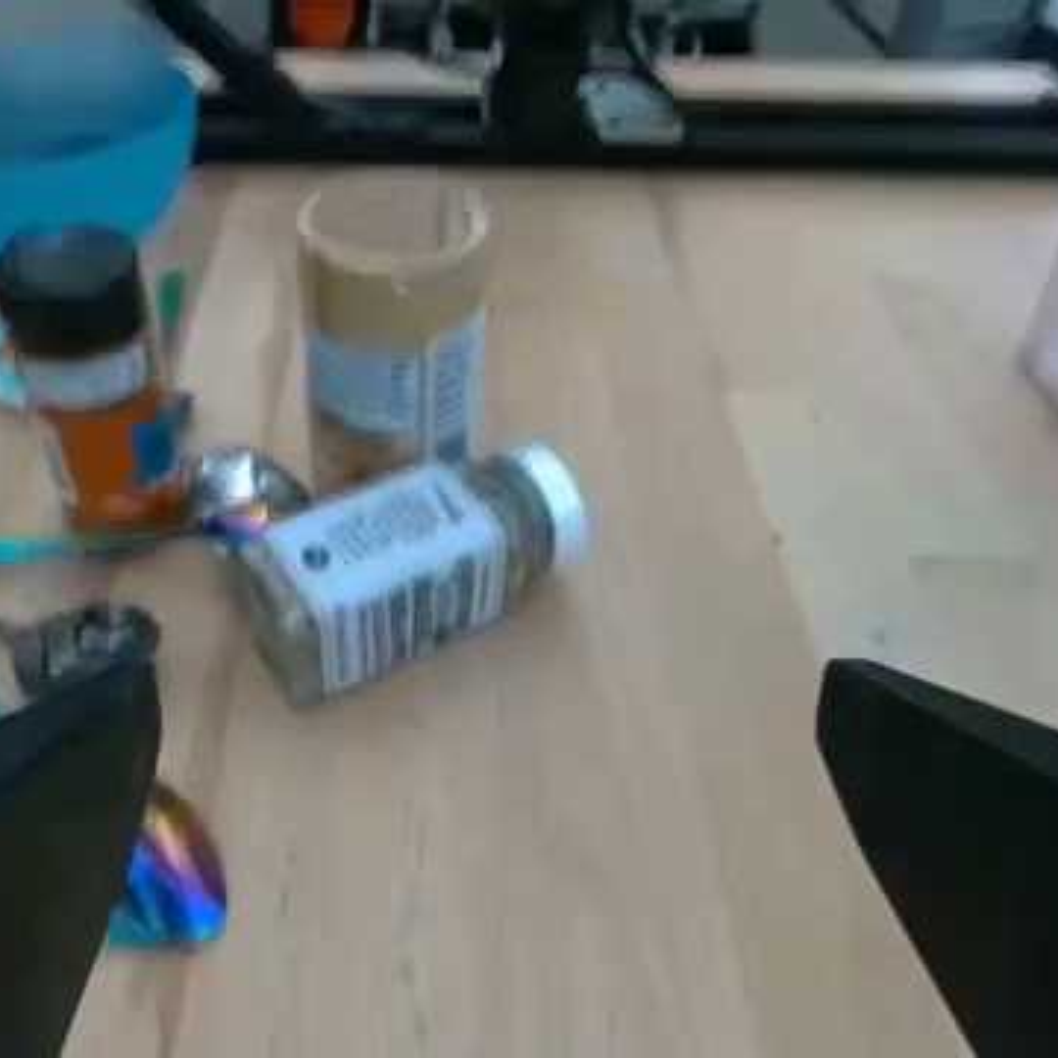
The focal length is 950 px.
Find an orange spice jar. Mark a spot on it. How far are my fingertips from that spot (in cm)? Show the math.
Where the fingertips would meet: pixel (487, 693), depth ≈ 10.9 cm
Orange spice jar: pixel (60, 274), depth ≈ 27.0 cm
Forward = object depth - fingertip depth = 27.0 - 10.9 = 16.1 cm
Right of the fingertips ≈ -10.6 cm
Down from the fingertips ≈ -9.2 cm
Straight-line distance = sqrt(forward^2 + right^2 + down^2) = sqrt(16.1^2 + (-10.6)^2 + (-9.2)^2) = 21.4 cm
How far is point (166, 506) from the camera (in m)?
0.329
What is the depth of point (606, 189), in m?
0.536
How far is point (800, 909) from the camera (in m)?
0.247
